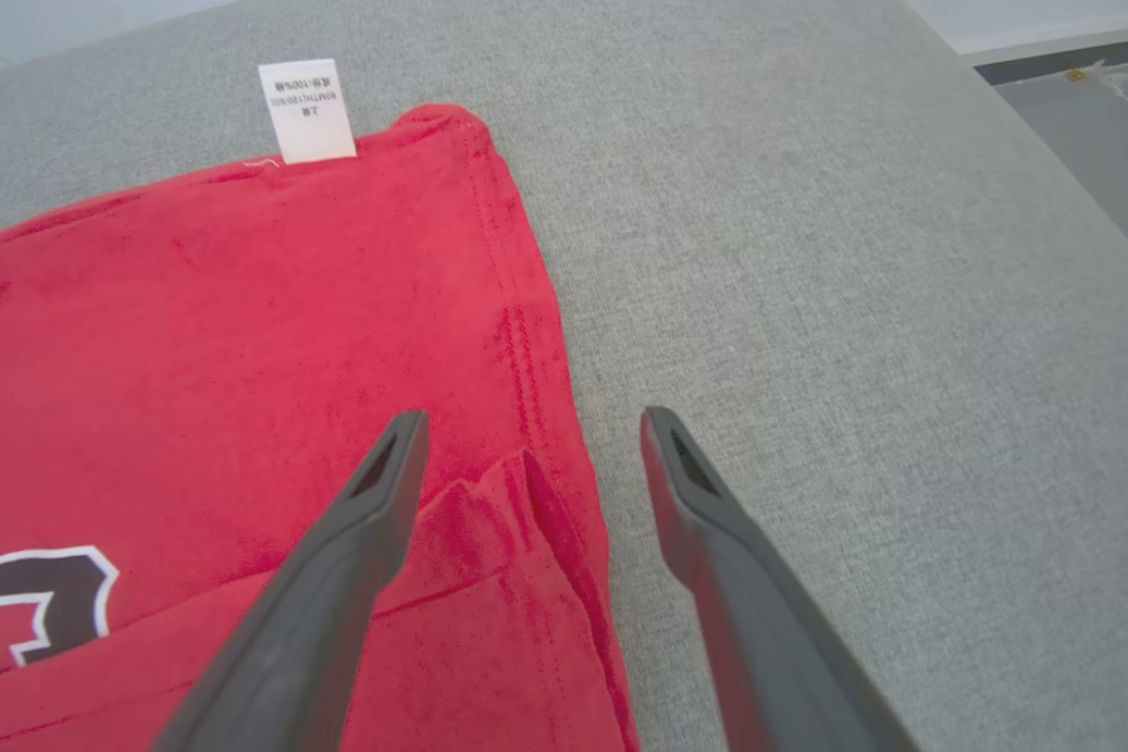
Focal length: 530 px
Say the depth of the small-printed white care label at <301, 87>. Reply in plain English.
The small-printed white care label at <301, 87> sits 18.6 cm from the camera.
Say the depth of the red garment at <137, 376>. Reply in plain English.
The red garment at <137, 376> sits 18.3 cm from the camera.
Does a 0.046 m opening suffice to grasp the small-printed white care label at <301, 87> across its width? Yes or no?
yes
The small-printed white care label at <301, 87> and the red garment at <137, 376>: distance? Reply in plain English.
The segment joining the small-printed white care label at <301, 87> and the red garment at <137, 376> has a length of 11.7 cm.
